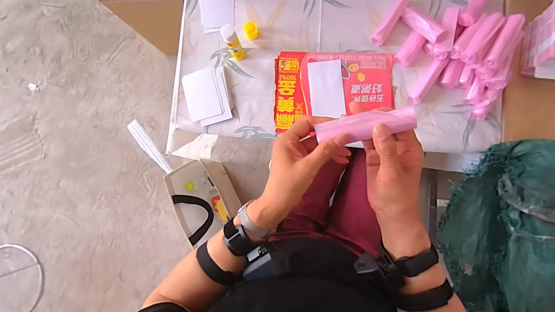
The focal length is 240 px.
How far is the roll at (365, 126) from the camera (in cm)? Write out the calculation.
Edge pixels: (316, 138), (415, 113)
Physical size ≈ 12.4 cm
Size in pixels = √((415 − 316)² + (138 − 113)²) = 102 px
Depth = focal length × physical size / size in pixels = 240 × 12.4 / 102 = 29.2 cm
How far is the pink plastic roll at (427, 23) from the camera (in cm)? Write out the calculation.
Edge pixels: (403, 10), (445, 39)
Physical size ≈ 11.2 cm
Size in pixels = √((445 − 403)² + (39 − 10)²) = 51 px
Depth = focal length × physical size / size in pixels = 240 × 11.2 / 51 = 52.7 cm
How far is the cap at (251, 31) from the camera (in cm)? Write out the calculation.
Edge pixels: (251, 21), (251, 40)
Physical size ≈ 4.6 cm
Size in pixels = 40 − 21 = 19 px
Depth = focal length × physical size / size in pixels = 240 × 4.6 / 19 = 58.1 cm
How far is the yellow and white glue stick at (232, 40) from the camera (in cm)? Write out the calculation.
Edge pixels: (224, 25), (240, 60)
Physical size ≈ 8.9 cm
Size in pixels = √((240 − 224)² + (60 − 25)²) = 38 px
Depth = focal length × physical size / size in pixels = 240 × 8.9 / 38 = 56.2 cm
